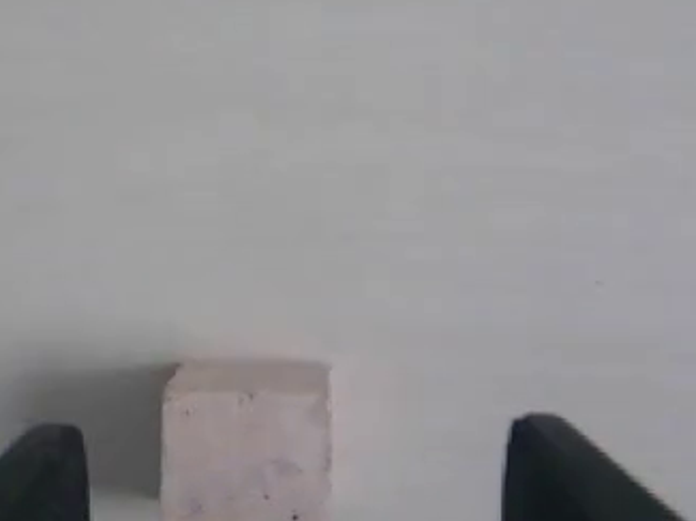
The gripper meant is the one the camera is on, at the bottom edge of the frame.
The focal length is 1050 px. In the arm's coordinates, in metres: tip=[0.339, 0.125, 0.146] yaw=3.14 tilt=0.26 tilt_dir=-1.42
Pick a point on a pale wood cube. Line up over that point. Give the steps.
Pale wood cube: at (247, 423)
Where the gripper would land: (305, 273)
Offset right in the image ≈ -0.013 m
Offset up in the image ≈ -0.028 m
Image right, in the arm's axes = (cos(yaw), sin(yaw)) = (cos(3.14), sin(3.14)) = (-1.000, 0.002)
Image up, in the arm's axes = (-sin(yaw), cos(yaw)) = (-0.002, -1.000)
Move = offset right × image right + offset up × image up = -0.013 × (-1.000, 0.002) + (-0.028) × (-0.002, -1.000) = (0.013, 0.028) m
Target = tip + move = (0.339, 0.125) + (0.013, 0.028) = (0.352, 0.153) m
Distance to move = √(0.013² + 0.028²) = 0.031 m
Already lined up (within 0.02 m)? 0.031 ≥ 0.02, so no
